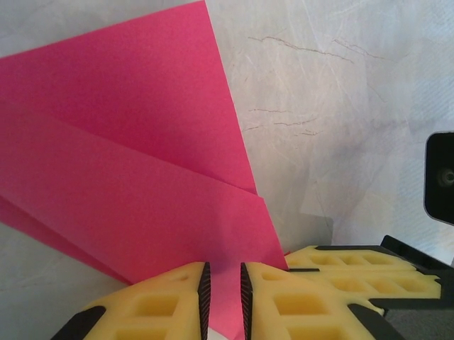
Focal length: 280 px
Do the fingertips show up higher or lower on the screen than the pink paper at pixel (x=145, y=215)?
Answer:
lower
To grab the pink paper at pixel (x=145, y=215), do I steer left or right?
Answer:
left
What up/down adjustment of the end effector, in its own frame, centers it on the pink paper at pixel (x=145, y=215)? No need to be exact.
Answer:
up by 26 mm
